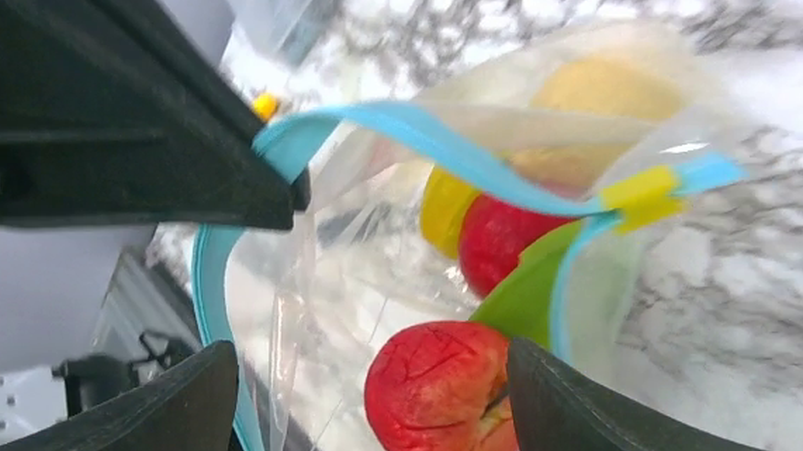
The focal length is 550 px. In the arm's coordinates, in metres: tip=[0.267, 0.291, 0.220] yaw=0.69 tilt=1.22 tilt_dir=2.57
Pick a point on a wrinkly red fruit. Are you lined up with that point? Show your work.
Wrinkly red fruit: pixel (435, 377)
Going straight down, the gripper lands at: (623, 378)
Offset right in the image ≈ -0.020 m
Offset up in the image ≈ -0.004 m
Image right, in the arm's axes = (cos(yaw), sin(yaw)) = (cos(0.69), sin(0.69)) = (0.771, 0.637)
Image up, in the arm's axes = (-sin(yaw), cos(yaw)) = (-0.637, 0.771)
Move = offset right × image right + offset up × image up = -0.020 × (0.771, 0.637) + (-0.004) × (-0.637, 0.771) = (-0.013, -0.016) m
Goal = tip + move = (0.267, 0.291) + (-0.013, -0.016) = (0.254, 0.275) m
Distance to move = √((-0.013)² + (-0.016)²) = 0.021 m
Lined up (within 0.02 m)? 0.021 ≥ 0.02, so no
